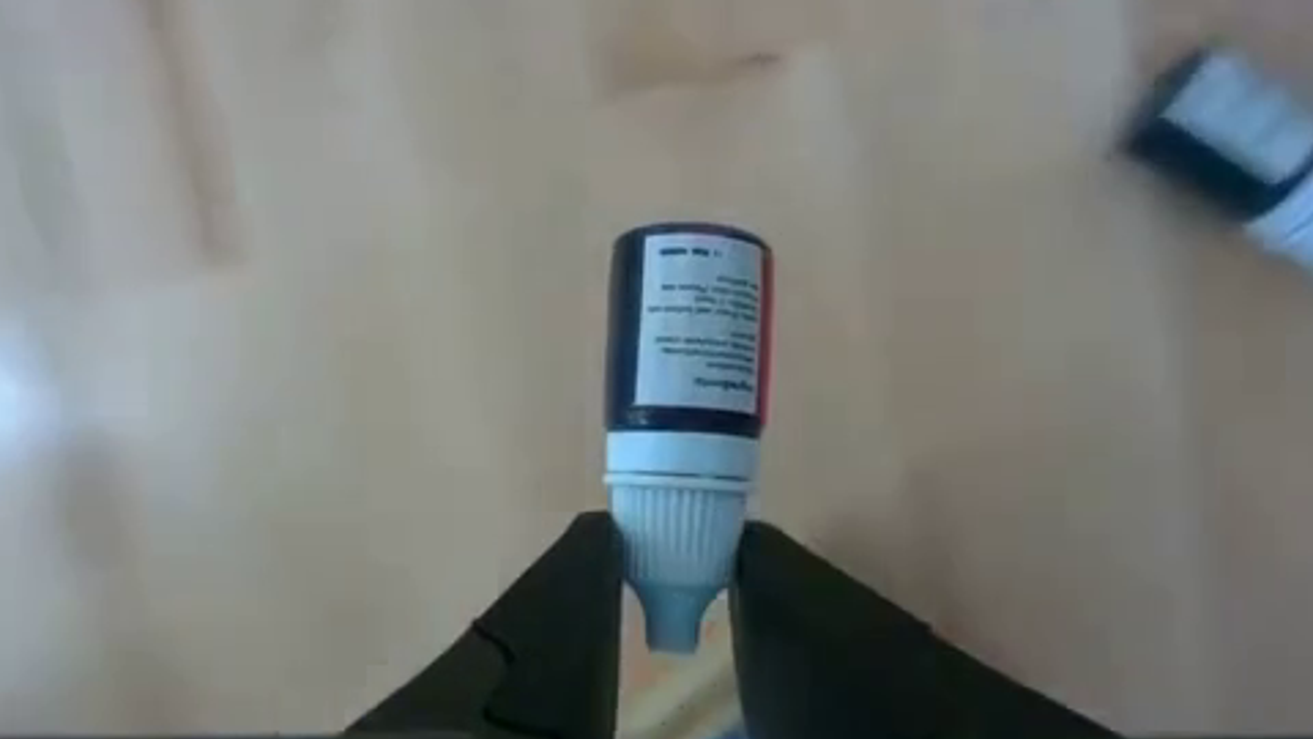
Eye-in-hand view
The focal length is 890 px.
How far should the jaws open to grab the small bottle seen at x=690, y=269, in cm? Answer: 1.6
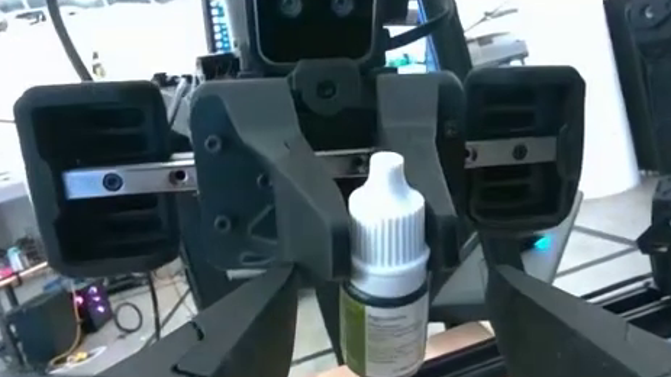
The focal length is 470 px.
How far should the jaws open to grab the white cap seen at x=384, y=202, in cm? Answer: 1.3
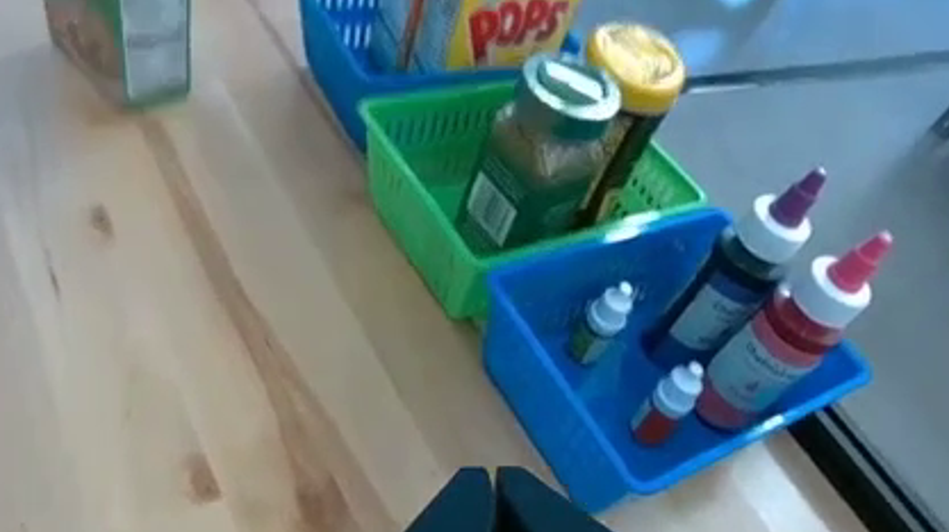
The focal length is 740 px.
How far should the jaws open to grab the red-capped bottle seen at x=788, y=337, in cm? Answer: 3.0
